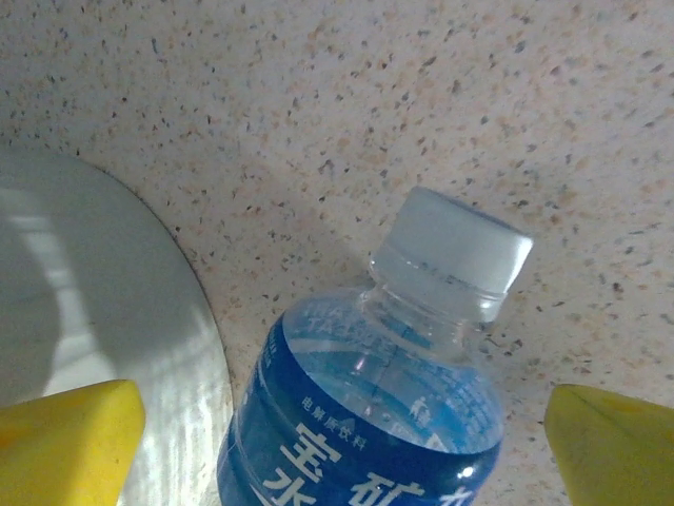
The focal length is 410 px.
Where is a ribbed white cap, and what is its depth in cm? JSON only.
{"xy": [443, 245], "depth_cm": 8.3}
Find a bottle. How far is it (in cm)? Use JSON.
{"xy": [369, 408], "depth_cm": 7.9}
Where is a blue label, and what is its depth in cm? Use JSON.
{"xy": [296, 448], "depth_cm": 8.2}
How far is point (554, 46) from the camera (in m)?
0.11
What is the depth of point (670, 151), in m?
0.10
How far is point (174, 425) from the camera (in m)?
0.13
